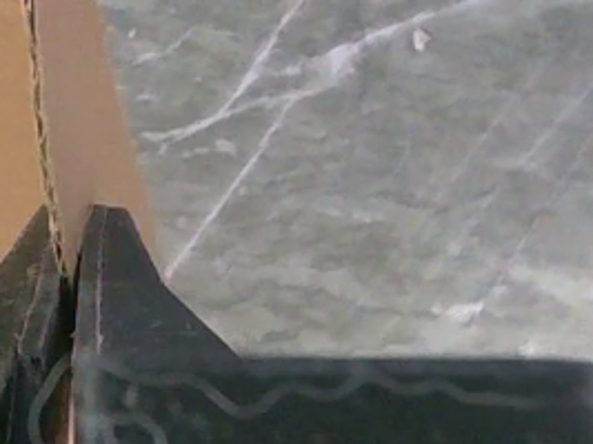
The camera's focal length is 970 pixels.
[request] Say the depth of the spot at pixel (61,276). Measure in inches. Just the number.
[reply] 4
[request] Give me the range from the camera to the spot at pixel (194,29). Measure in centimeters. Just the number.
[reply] 39
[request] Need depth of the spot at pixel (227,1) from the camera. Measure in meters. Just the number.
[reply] 0.39
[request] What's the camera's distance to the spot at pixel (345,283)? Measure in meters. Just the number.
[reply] 0.37
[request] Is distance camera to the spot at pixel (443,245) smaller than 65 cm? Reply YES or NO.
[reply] YES
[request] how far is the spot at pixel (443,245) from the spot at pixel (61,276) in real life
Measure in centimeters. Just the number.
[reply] 28
